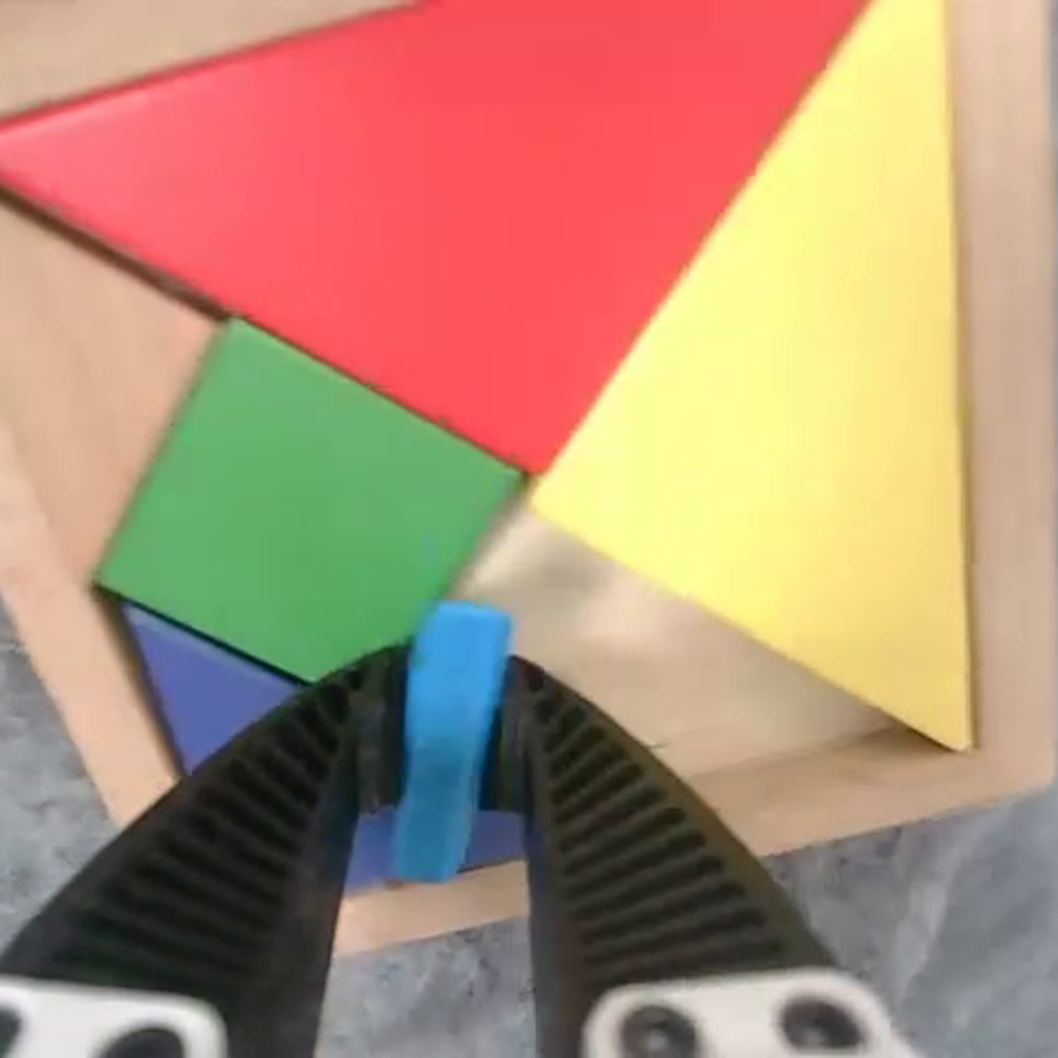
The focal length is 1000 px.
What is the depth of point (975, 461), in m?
0.125
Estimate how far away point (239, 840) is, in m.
0.093
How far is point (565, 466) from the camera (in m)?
0.120
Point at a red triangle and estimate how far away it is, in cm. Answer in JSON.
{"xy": [433, 179], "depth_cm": 10.6}
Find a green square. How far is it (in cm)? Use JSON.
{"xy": [287, 508], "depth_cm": 11.8}
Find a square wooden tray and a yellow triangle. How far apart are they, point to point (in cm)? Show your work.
Square wooden tray: pixel (1003, 441), depth: about 12.5 cm
Yellow triangle: pixel (805, 422), depth: about 12.2 cm
Difference in the image plane: about 2.6 cm
Depth difference = 12.5 - 12.2 = 0.3 cm
Distance = sqrt(difference in the image plane^2 + depth difference^2) = sqrt(2.6^2 + 0.3^2) = 2.6 cm
